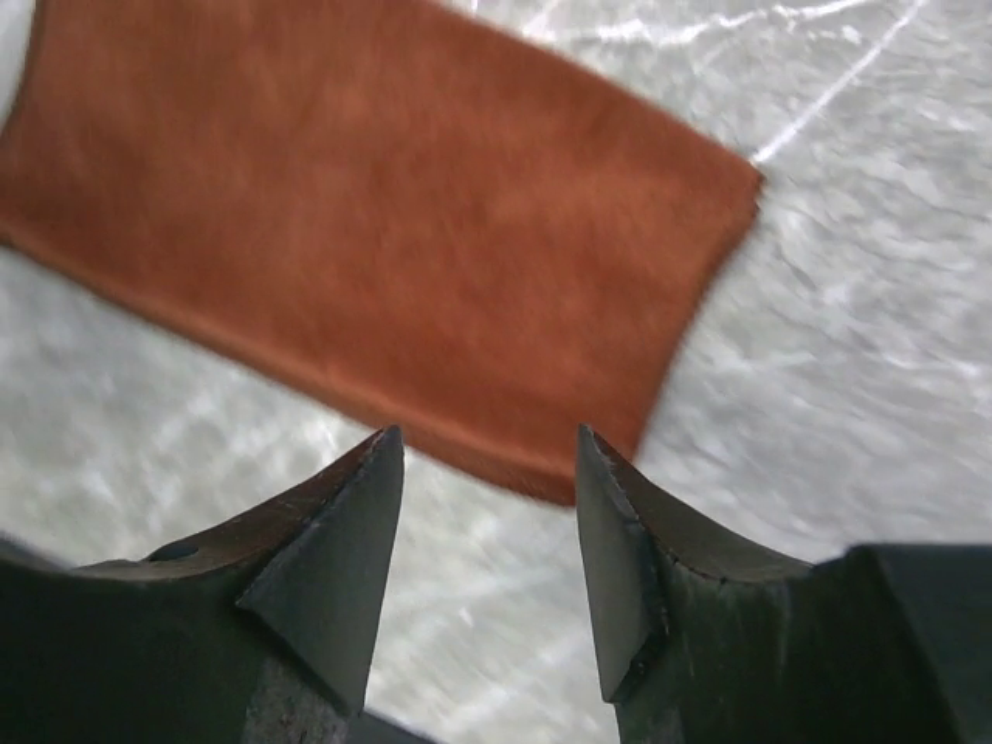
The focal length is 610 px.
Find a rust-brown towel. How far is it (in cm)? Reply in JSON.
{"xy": [383, 202], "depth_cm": 26.3}
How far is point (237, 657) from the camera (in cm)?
6.2
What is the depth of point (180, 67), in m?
0.256
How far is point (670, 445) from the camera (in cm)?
28.4
